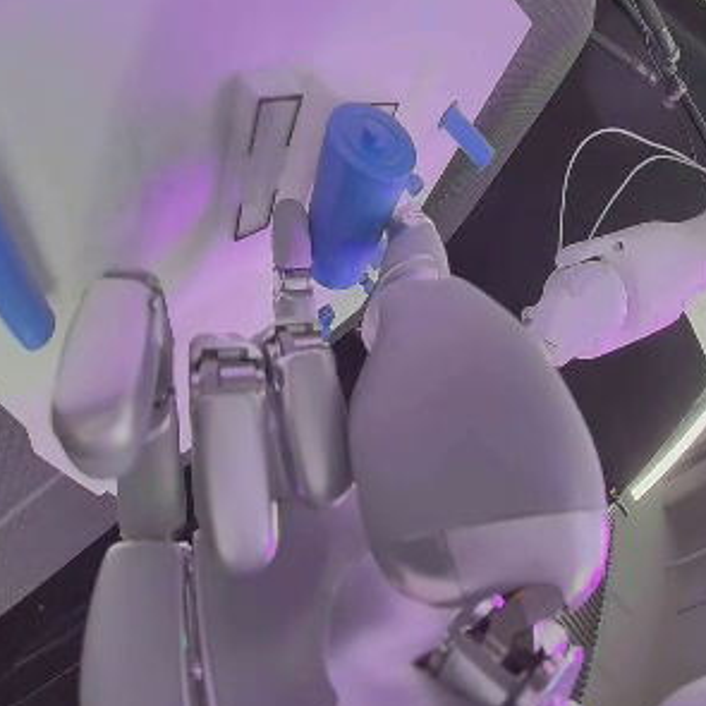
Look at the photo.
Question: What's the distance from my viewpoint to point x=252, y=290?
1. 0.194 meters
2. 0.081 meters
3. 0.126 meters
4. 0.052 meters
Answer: 1. 0.194 meters

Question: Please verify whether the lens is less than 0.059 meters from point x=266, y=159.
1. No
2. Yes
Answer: 1. No

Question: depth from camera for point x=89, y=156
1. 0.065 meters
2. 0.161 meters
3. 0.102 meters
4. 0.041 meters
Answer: 1. 0.065 meters

